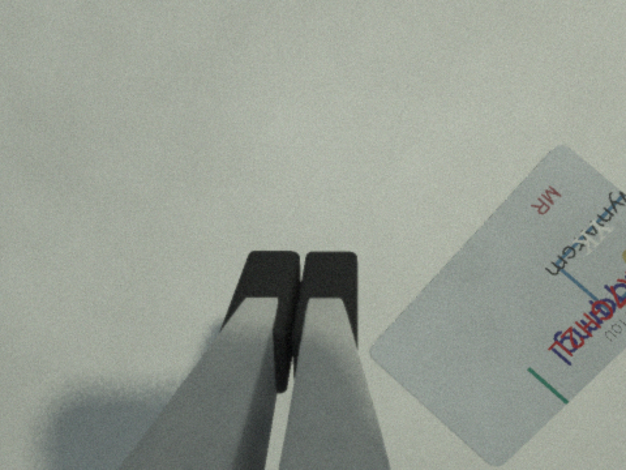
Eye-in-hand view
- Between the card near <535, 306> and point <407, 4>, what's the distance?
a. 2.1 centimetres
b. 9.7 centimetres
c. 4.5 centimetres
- b.
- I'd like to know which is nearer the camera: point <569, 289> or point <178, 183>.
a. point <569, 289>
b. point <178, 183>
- a.
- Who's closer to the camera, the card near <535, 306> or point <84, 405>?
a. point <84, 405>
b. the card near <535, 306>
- b.
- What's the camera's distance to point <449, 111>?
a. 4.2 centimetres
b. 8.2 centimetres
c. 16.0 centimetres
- c.
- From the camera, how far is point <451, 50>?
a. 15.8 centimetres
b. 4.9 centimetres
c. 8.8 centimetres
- a.
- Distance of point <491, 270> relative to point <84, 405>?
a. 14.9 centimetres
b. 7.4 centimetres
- a.
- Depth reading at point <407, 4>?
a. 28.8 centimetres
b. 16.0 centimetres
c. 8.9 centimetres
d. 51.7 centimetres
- b.
